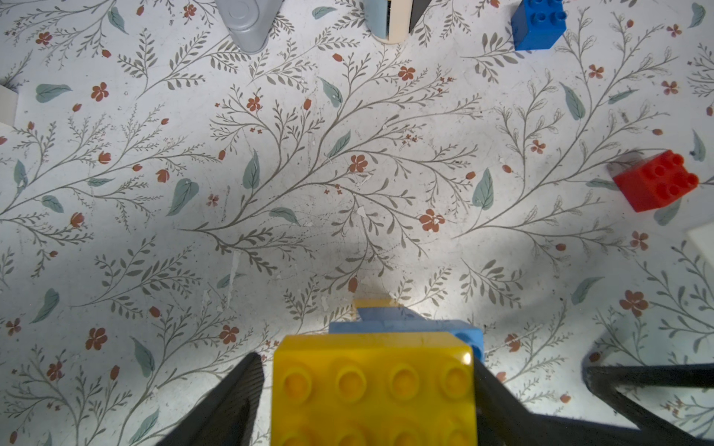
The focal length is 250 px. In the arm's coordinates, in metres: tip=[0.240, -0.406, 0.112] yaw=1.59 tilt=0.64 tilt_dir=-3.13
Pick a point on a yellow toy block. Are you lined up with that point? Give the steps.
Yellow toy block: at (372, 387)
Where the gripper would land if lowered vertically: (356, 364)
Offset right in the picture ~ 0.005 m
Offset up in the picture ~ 0.002 m
Picture right, in the arm's axes = (cos(yaw), sin(yaw)) = (cos(1.59), sin(1.59)) = (-0.019, 1.000)
Picture up, in the arm's axes = (-sin(yaw), cos(yaw)) = (-1.000, -0.019)
Move = offset right * picture right + offset up * picture up = 0.005 * (-0.019, 1.000) + 0.002 * (-1.000, -0.019) = (-0.002, 0.005) m
Target = tip + move = (0.240, -0.406) + (-0.002, 0.005) = (0.238, -0.401) m
Distance to move = sqrt((-0.002)**2 + 0.005**2) = 0.005 m
Lined up (within 0.02 m)? 0.005 < 0.02, so yes
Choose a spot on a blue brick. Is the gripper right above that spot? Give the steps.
Blue brick: at (538, 23)
Where the gripper would land if lowered vertically: (356, 364)
Offset right in the picture ~ 0.152 m
Offset up in the picture ~ 0.220 m
Picture right, in the arm's axes = (cos(yaw), sin(yaw)) = (cos(1.59), sin(1.59)) = (-0.019, 1.000)
Picture up, in the arm's axes = (-sin(yaw), cos(yaw)) = (-1.000, -0.019)
Move = offset right * picture right + offset up * picture up = 0.152 * (-0.019, 1.000) + 0.220 * (-1.000, -0.019) = (-0.223, 0.148) m
Target = tip + move = (0.240, -0.406) + (-0.223, 0.148) = (0.017, -0.258) m
Distance to move = sqrt((-0.223)**2 + 0.148**2) = 0.268 m
Lined up (within 0.02 m)? 0.268 >= 0.02, so no
